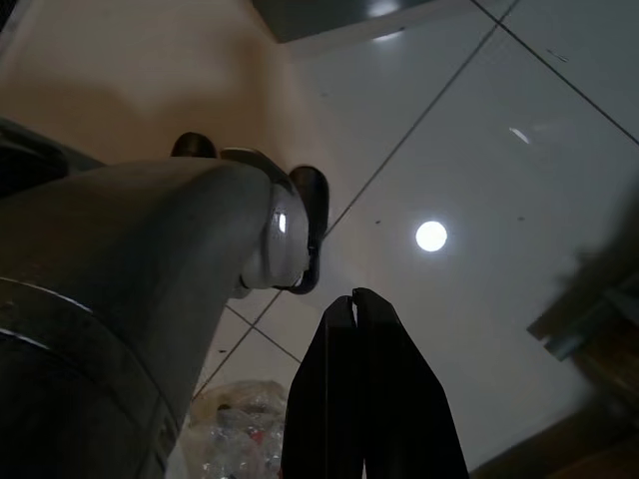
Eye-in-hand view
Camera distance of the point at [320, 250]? 63.5 cm
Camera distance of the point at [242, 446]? 65.4 cm
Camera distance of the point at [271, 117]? 59.3 cm
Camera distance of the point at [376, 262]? 63.5 cm
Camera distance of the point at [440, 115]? 58.2 cm
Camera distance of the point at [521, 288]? 63.7 cm
